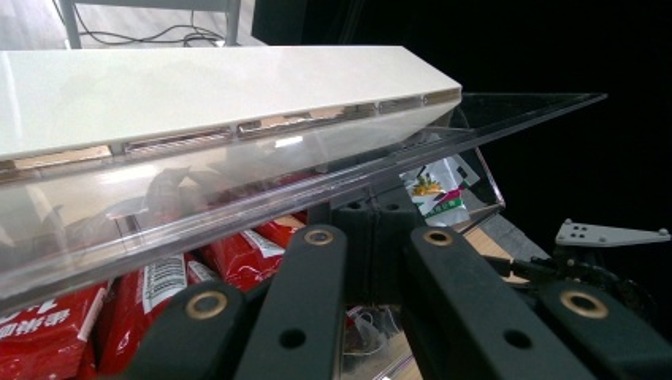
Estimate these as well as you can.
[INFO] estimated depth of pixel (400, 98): 21.4 cm
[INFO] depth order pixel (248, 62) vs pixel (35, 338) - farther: Pixel (248, 62)
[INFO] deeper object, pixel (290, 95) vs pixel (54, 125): Pixel (290, 95)
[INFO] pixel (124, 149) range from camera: 11.8 cm
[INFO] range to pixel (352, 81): 20.5 cm
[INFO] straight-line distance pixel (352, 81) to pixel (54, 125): 14.5 cm
